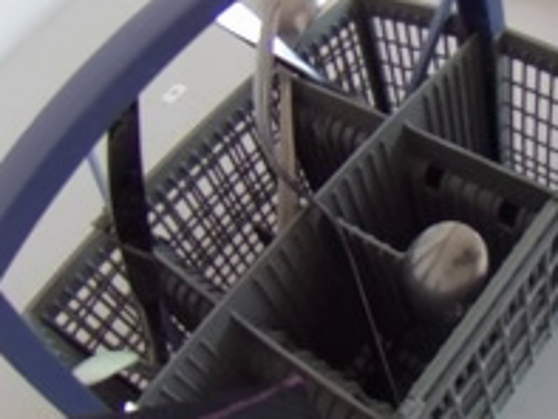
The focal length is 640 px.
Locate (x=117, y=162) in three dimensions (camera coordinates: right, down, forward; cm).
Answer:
(-4.9, -1.4, 19.0)

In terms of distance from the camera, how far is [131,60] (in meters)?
0.145

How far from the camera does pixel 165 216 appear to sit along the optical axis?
282 mm

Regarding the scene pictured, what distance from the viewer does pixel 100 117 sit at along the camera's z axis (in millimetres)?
146

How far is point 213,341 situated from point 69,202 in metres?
0.282

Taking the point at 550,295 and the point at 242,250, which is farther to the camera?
the point at 242,250

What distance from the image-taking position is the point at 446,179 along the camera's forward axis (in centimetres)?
25.0

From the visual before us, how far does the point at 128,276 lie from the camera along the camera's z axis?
0.238m

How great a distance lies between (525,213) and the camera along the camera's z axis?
0.229 metres

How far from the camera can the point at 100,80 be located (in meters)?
0.145

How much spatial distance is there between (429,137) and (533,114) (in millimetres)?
70

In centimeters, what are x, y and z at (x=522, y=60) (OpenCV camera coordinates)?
(10.3, -6.6, 25.8)

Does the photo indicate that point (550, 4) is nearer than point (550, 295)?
No

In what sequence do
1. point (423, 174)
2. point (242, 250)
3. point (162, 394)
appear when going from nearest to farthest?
1. point (162, 394)
2. point (423, 174)
3. point (242, 250)

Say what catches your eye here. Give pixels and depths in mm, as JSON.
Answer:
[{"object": "spoon bowl", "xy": [446, 259], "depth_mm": 198}]

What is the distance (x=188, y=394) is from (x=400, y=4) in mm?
198

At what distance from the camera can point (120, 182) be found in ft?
0.647

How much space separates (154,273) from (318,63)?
0.132 m
